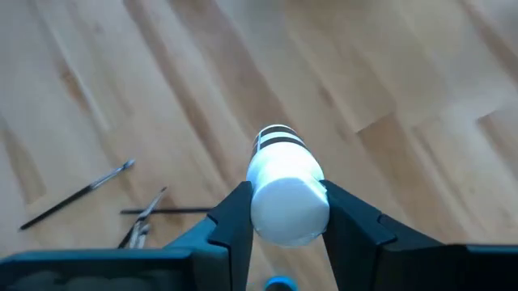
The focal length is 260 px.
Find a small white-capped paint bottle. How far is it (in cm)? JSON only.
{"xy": [285, 175], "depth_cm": 8.8}
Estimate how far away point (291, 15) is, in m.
0.25
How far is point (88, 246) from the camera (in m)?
0.28
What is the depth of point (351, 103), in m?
0.24
